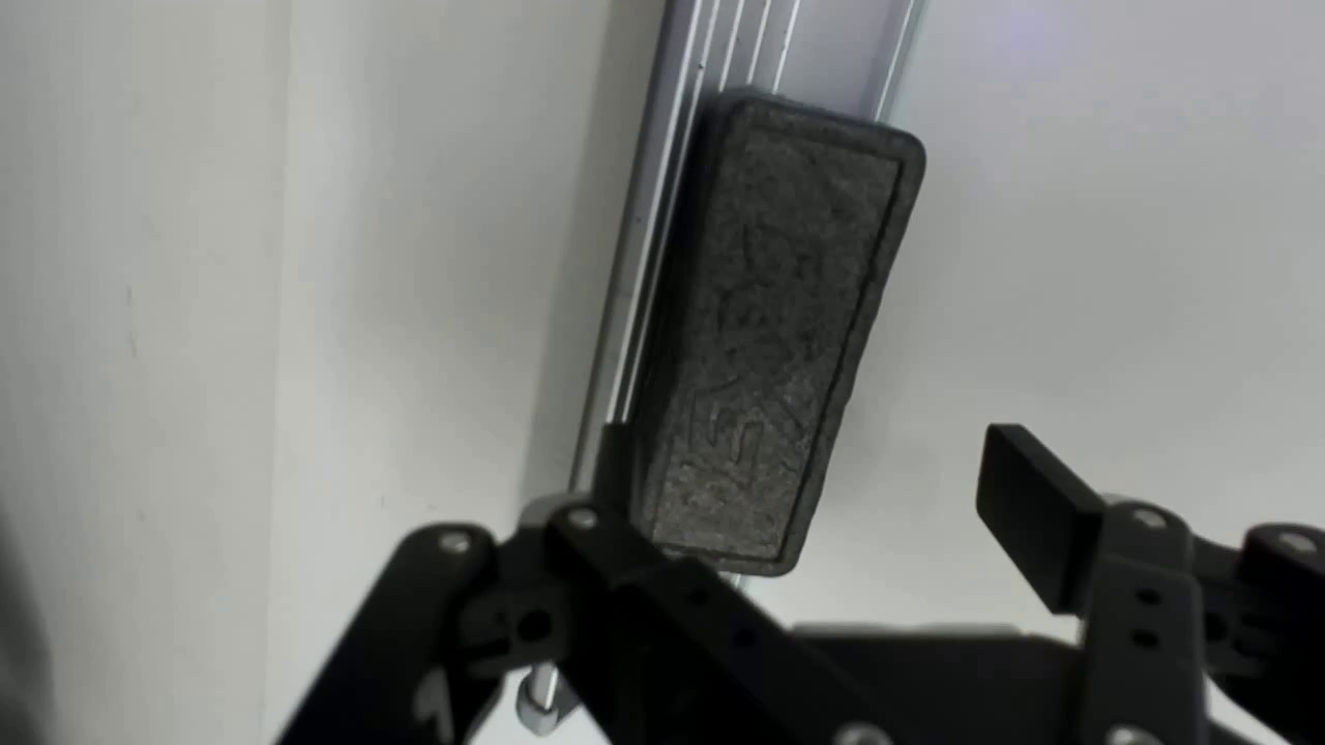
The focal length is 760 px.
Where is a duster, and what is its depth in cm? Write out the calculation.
Location: (788, 331)
Edges: (652, 306), (858, 363)
Size in the image = √((858 - 652)² + (363 - 306)²) = 214 px
True size ≈ 5.5 cm
Depth = focal length · true size / size in the image = 760 · 5.5 / 214 = 19.5 cm
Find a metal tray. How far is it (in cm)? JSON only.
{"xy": [762, 46], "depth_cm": 20.4}
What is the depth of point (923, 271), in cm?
22.5
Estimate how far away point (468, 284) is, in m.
0.314
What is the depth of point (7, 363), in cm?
63.0
